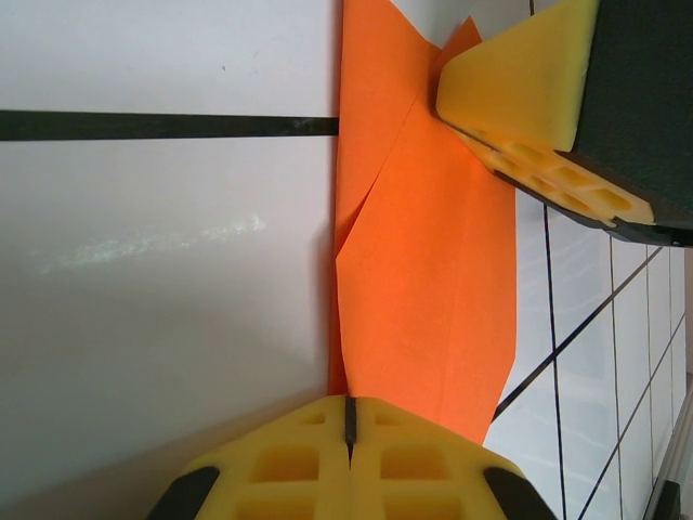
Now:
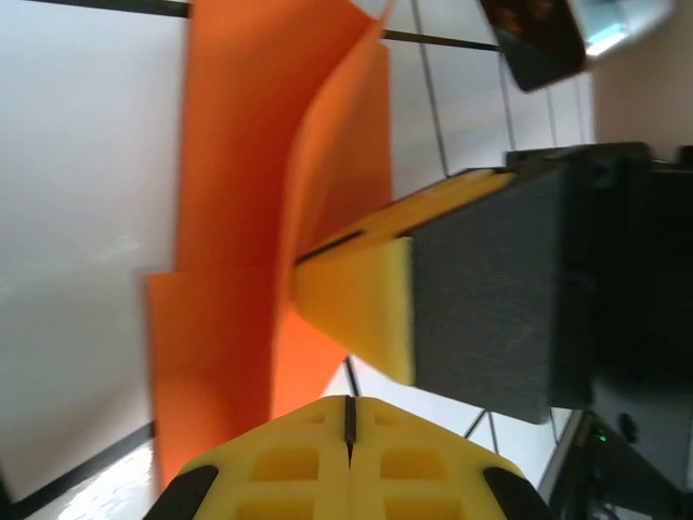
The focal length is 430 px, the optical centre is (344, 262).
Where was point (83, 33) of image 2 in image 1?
[193, 172]
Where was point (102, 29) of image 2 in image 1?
[215, 164]
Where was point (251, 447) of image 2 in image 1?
on the gripper
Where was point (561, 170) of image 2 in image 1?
moved
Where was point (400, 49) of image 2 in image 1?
hidden
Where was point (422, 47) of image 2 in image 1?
hidden
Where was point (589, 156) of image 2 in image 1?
moved
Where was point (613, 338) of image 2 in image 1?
out of view
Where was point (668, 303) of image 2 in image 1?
out of view
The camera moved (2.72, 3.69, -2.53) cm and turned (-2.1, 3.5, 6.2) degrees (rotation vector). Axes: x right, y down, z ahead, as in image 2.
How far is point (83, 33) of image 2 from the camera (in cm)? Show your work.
In image 1: (193, 172)
Lens distortion: small
With the camera's turn undone = (193, 172) rotated by (2.1, -3.5, -6.2) degrees = (151, 172)
Disparity in y = 172 - 33 = 139 px
Pixels from centre = 172 - 262 = -90 px
Depth = (focal length × move down - pixels from centre × move ahead) / disparity = (430 × 3.69 - (-90) × (-2.53)) / 139 = (1586.7 - 227.7) / 139 = 1359 / 139 = 9.8 cm
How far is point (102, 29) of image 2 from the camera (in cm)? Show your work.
In image 1: (215, 164)
Lens distortion: small
With the camera's turn undone = (215, 164) rotated by (2.1, -3.5, -6.2) degrees = (173, 161)
Disparity in y = 161 - 29 = 132 px
Pixels from centre = 161 - 262 = -101 px
Depth = (focal length × move down - pixels from centre × move ahead) / disparity = (430 × 3.69 - (-101) × (-2.53)) / 132 = (1586.7 - 255.53) / 132 = 1331.17 / 132 = 10.1 cm
